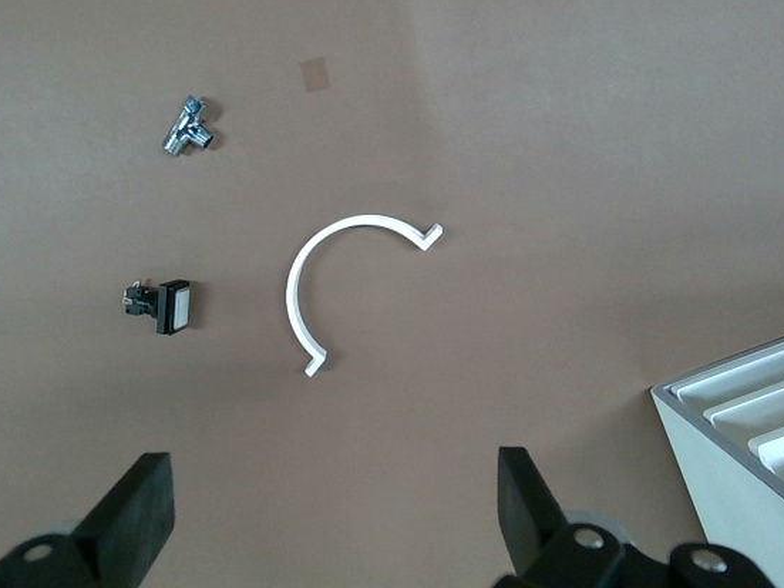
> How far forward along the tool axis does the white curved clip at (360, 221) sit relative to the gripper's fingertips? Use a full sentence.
The approach-axis offset between the TCP and the white curved clip at (360, 221) is 387 mm.
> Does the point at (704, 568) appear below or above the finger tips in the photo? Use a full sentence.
In the photo, the point at (704, 568) is below the finger tips.
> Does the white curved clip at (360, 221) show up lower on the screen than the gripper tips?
No.
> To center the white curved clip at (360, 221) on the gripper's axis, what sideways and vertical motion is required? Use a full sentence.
The in-plane displacement from the gripper axis to the white curved clip at (360, 221) amounts to 2 mm left and 59 mm up.
